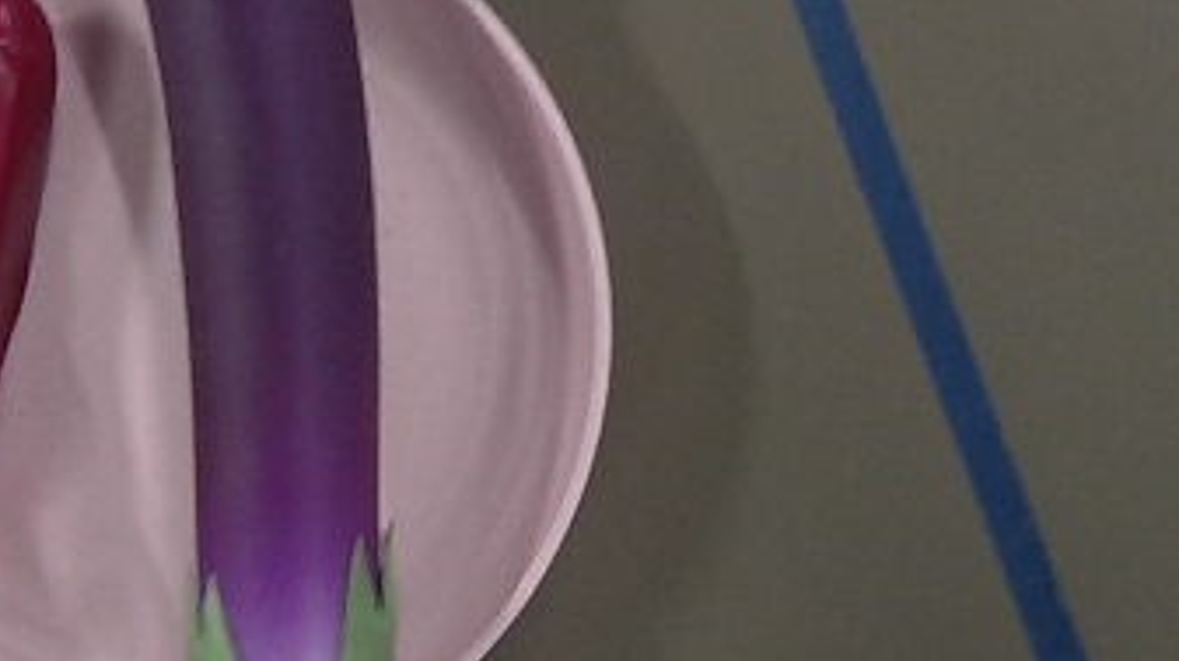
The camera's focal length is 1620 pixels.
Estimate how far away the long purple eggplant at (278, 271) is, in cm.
31.5
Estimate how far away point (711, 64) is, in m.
0.358
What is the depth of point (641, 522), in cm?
35.3
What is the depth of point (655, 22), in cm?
36.0
